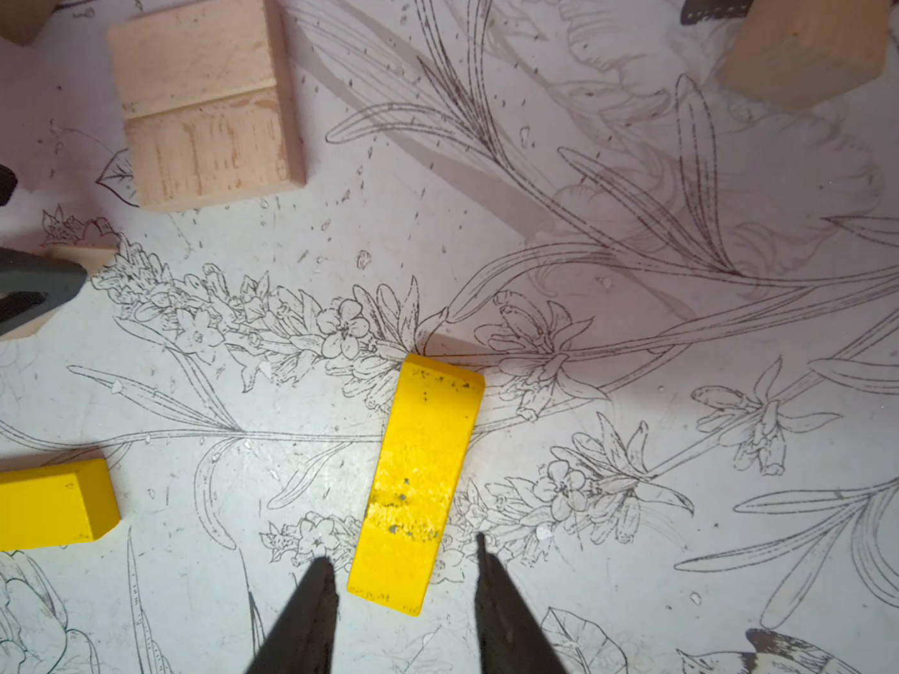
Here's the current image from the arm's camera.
what depth is the yellow bar near (417, 479) at
In mm, please. Don't use digits.
one hundred fifty-six millimetres
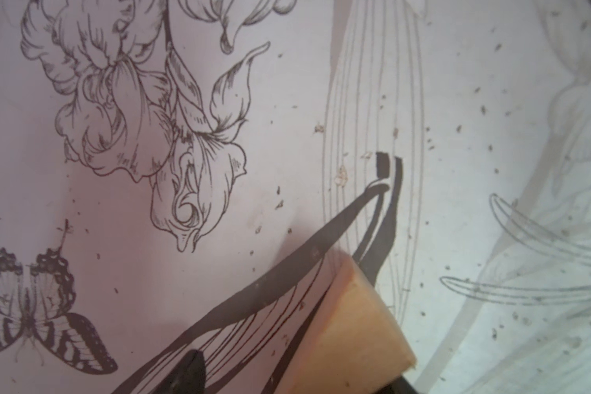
what depth is the tan wedge near (342, 341) at
In mm, please. Don't use digits.
seventy-one millimetres
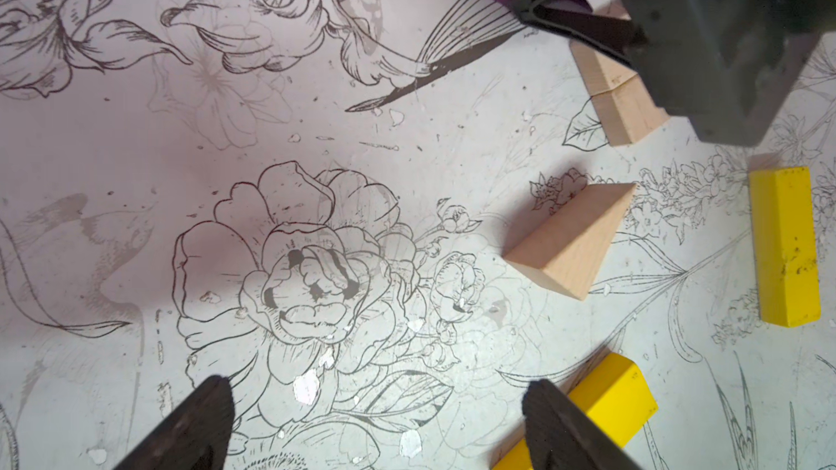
what depth is the tan rectangular blocks at
In mm, please. Don't use digits.
one hundred ninety-five millimetres
